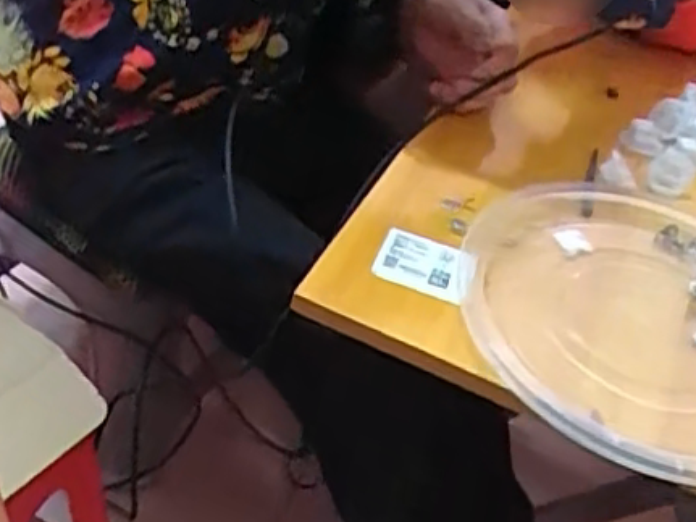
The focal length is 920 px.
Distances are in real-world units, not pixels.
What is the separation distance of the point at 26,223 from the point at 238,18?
0.929 feet

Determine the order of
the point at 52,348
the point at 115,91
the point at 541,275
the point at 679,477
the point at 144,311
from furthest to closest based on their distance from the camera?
the point at 144,311 → the point at 52,348 → the point at 115,91 → the point at 541,275 → the point at 679,477

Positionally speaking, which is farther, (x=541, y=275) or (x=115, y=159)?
(x=115, y=159)

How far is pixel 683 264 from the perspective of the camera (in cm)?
62.1

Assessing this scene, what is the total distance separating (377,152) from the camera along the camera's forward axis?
87.1cm

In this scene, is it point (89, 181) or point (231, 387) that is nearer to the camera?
point (89, 181)

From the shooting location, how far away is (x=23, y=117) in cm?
72.0

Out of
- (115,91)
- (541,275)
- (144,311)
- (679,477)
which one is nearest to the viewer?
(679,477)

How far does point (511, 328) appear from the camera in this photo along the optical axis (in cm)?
54.0

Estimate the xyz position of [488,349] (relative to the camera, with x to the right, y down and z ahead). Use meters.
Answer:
(0.081, 0.051, 0.530)

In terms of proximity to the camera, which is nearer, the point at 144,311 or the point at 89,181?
the point at 89,181

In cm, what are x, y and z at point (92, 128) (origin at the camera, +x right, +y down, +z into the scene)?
(-19.3, -10.0, 69.4)

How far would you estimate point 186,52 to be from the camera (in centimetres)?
68.8

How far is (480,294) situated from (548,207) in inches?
4.93

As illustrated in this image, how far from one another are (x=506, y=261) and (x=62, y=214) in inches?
15.49

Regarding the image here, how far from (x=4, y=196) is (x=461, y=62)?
423mm

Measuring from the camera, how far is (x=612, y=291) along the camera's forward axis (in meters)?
0.592

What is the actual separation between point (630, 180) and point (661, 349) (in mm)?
157

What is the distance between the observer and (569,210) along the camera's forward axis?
0.639 meters

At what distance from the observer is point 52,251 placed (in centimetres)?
83.9

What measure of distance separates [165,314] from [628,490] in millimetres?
442

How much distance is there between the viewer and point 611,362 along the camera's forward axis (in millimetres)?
543

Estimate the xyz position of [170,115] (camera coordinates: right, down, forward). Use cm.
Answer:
(-13.8, -11.3, 71.3)
